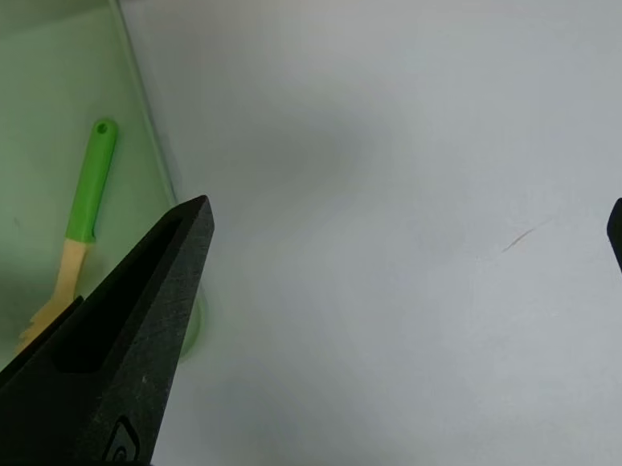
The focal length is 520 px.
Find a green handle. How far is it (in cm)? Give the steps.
Location: (104, 129)
Opposite edges: (78, 241), (106, 119)
Size in the image = sqrt((106 - 78)^2 + (241 - 119)^2) = 125 px
Real size: about 7.7 cm
Depth = focal length * real size / size in the image = 520 * 7.7 / 125 = 32.0 cm
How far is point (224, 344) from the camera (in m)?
0.337
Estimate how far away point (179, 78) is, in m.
0.324
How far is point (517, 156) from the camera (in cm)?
32.0
